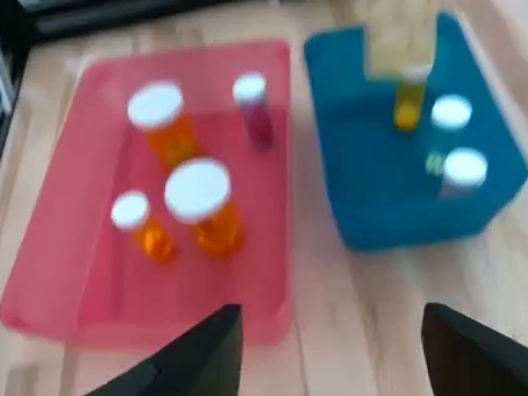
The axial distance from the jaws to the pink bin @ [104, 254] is 239 mm.
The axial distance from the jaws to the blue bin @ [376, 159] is 283 mm.
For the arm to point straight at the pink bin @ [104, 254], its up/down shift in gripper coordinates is 79 mm down.
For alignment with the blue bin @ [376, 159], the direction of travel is right.
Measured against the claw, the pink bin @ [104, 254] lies left.
